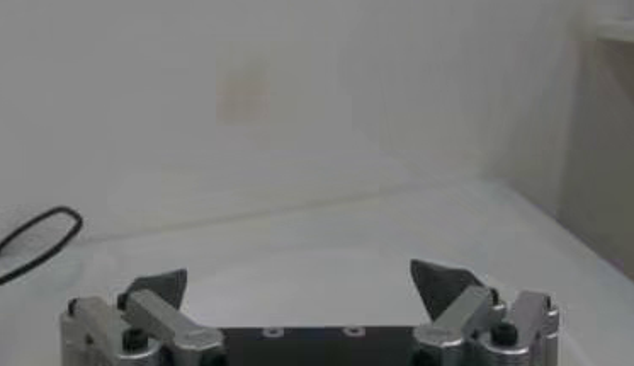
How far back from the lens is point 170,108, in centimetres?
Approximately 59 centimetres.
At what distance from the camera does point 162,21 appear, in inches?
Approximately 22 inches.
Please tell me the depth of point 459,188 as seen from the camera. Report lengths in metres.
Approximately 0.63 metres.
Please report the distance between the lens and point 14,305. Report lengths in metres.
Approximately 0.52 metres.
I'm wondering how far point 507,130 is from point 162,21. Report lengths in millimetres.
Approximately 397 millimetres.
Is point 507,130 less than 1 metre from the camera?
Yep.
